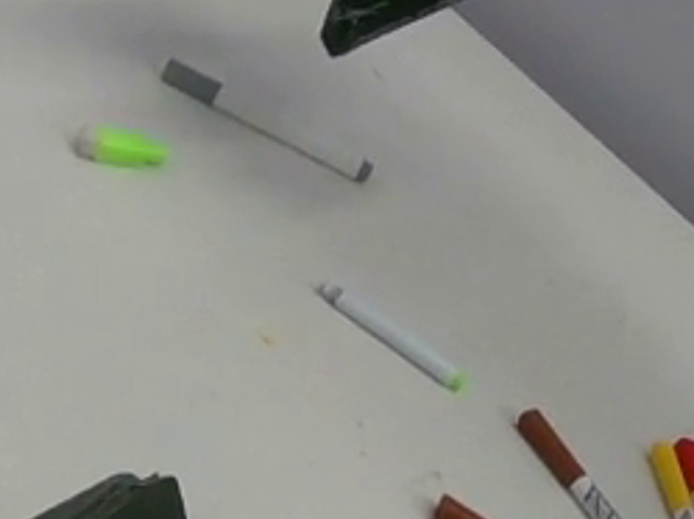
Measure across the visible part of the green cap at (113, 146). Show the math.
Real size ≈ 4.1 cm
Edge pixels: (76, 146), (165, 146)
Size in the image = 165 − 76 = 89 px
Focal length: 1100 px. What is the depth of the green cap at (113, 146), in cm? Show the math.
Depth = focal length × real size / size in the image = 1100 × 4.1 / 89 = 50.7 cm
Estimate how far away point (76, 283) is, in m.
0.447
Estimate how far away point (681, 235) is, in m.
0.777
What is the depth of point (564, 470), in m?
0.513
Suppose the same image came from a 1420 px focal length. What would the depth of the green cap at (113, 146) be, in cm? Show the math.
Depth = focal length × real size / size in the image = 1420 × 4.1 / 89 = 65.4 cm
